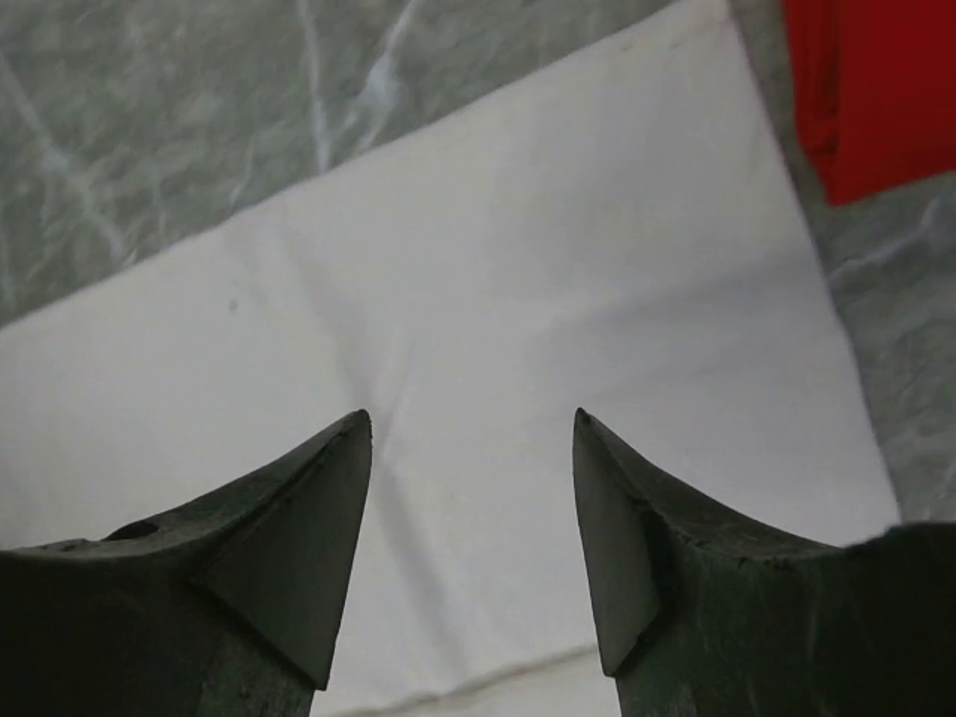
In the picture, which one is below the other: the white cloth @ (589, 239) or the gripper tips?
the gripper tips
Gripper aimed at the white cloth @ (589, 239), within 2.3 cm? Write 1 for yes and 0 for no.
0
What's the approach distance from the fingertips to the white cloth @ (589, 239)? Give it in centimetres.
9.4 cm
